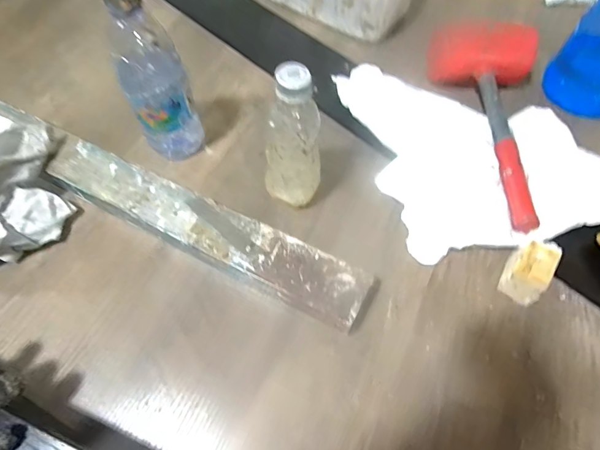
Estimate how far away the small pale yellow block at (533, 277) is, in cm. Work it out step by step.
Edges: (552, 242), (522, 305)
Real span: about 7.1 cm
Span in pixels = sqrt((552 - 522)^2 + (305 - 242)^2) = 70 px
Focal length: about 370 px
Depth = focal length * real span / span in pixels = 370 * 7.1 / 70 = 37.5 cm
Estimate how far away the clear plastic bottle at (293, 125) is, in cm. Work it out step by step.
Edges: (293, 61), (292, 205)
Real span: about 14.7 cm
Span in pixels = sqrt((293 - 292)^2 + (205 - 61)^2) = 144 px
Depth = focal length * real span / span in pixels = 370 * 14.7 / 144 = 37.8 cm
